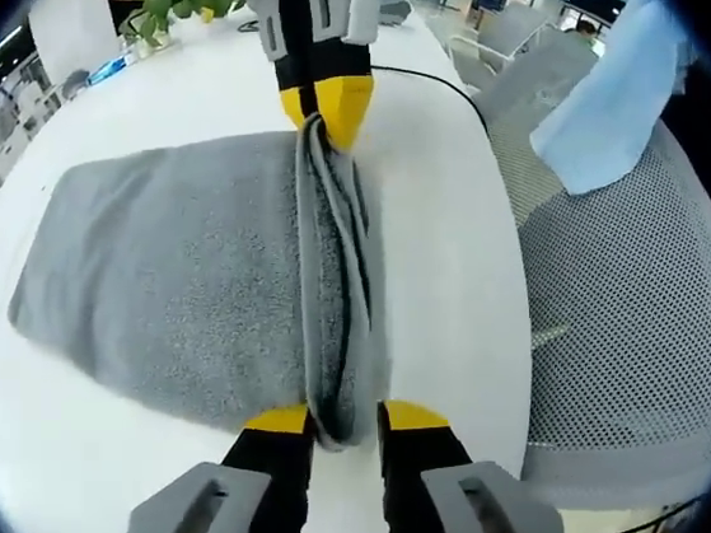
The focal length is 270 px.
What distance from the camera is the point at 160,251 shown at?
0.13 metres

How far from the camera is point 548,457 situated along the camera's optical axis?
0.11 meters

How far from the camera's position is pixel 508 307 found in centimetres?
15.2

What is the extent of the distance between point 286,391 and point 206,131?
0.23 metres

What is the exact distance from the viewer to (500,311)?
15.0cm

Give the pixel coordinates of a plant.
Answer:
(163, 4)

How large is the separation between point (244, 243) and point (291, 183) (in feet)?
0.15

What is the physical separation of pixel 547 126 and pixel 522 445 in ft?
0.79

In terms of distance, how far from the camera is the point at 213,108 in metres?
0.22

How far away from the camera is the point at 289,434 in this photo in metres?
0.08

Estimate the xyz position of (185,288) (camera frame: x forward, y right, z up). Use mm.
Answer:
(127, -93, -10)

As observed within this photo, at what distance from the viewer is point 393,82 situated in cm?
26.9

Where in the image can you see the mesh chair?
(634,341)

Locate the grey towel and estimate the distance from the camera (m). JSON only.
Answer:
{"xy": [176, 277], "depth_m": 0.128}

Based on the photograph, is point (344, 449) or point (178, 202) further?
point (178, 202)

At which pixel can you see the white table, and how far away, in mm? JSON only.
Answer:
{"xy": [443, 290], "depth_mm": 152}

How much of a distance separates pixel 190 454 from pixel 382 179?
0.21 m

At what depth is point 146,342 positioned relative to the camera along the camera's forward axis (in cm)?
10.9

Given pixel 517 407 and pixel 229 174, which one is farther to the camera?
pixel 229 174

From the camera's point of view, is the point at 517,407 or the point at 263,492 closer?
the point at 263,492

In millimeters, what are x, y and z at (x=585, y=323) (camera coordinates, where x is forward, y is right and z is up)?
(134, 160, -37)
